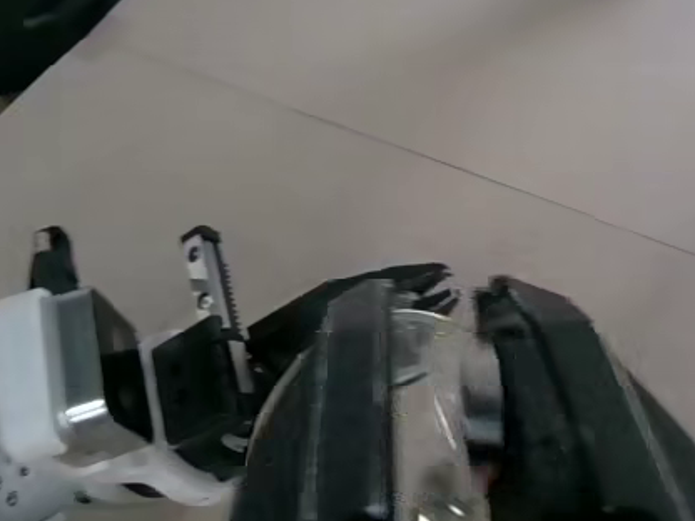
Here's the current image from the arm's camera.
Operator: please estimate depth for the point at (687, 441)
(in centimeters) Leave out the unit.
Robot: 6.4
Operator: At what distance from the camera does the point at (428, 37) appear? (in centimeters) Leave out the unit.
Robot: 40.8
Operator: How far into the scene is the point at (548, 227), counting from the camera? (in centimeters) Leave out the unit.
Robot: 29.4
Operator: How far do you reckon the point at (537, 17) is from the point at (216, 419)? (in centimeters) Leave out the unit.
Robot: 29.2
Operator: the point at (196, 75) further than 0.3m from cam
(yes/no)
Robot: Yes.
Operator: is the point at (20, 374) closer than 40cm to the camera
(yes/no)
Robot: Yes.
